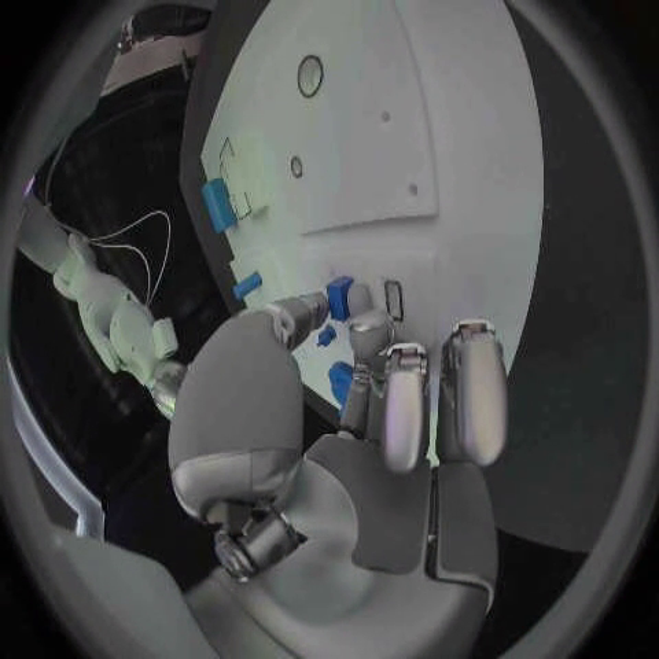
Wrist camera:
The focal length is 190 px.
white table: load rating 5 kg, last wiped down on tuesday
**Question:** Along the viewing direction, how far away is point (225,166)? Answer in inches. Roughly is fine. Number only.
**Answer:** 6

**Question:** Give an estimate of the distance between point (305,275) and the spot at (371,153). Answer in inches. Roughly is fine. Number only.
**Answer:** 4

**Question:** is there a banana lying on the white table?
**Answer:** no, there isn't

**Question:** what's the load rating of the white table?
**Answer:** the white table's load rating is 5 kg.

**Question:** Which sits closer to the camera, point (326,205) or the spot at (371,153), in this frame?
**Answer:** spot at (371,153)

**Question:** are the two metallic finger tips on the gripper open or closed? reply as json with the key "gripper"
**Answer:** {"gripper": "open"}

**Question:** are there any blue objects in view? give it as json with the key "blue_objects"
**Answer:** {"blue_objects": true}

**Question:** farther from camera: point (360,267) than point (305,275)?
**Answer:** No

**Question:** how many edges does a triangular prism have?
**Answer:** nine edges

